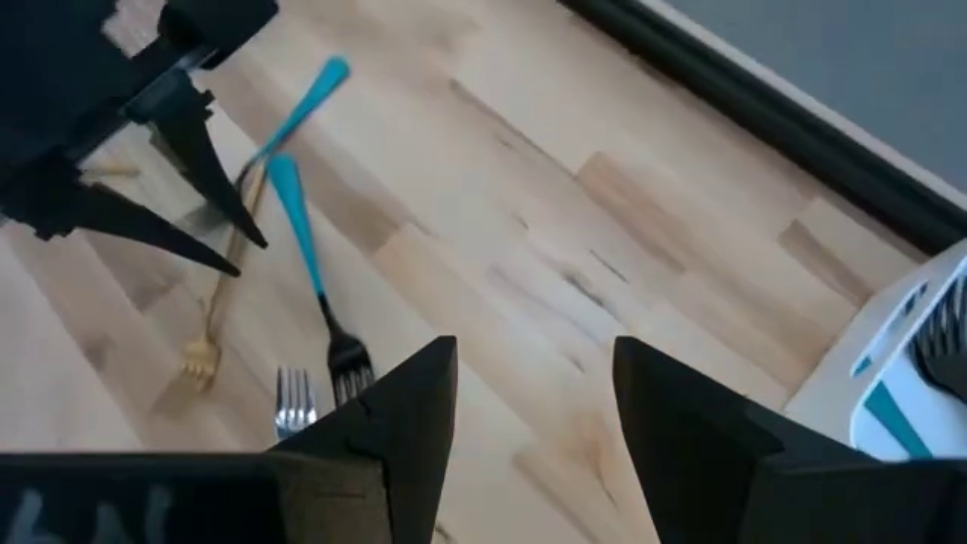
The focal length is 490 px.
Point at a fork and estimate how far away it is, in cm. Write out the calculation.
Position in the image: (296, 414)
Edge pixels: (277, 403), (315, 403)
Size in the image = 315 - 277 = 38 px
Actual size: about 2.3 cm
Distance = focal length * actual size / size in the image = 490 * 2.3 / 38 = 29.7 cm
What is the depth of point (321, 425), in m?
0.07
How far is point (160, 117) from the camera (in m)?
0.21
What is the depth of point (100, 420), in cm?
30.6
